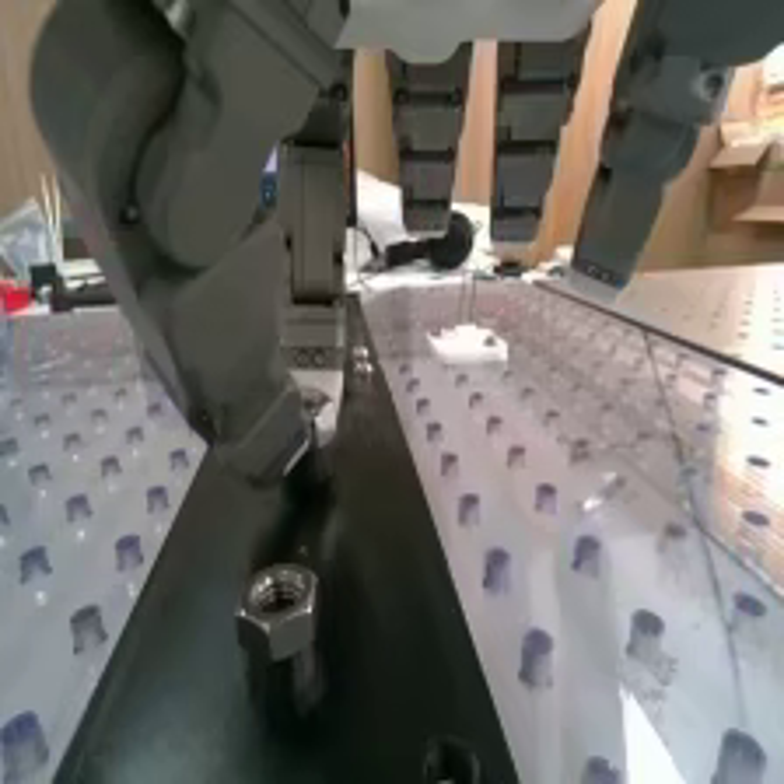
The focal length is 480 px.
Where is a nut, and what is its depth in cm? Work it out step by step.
Pixel: (285, 617)
Endpoints: (239, 612), (316, 612)
Apparent size = 316 − 239 = 77 px
True size ≈ 1.2 cm
Distance = focal length × true size / apparent size = 480 × 1.2 / 77 = 7.5 cm
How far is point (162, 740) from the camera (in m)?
0.076
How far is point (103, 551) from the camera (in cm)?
13.3
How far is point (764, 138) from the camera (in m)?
2.642
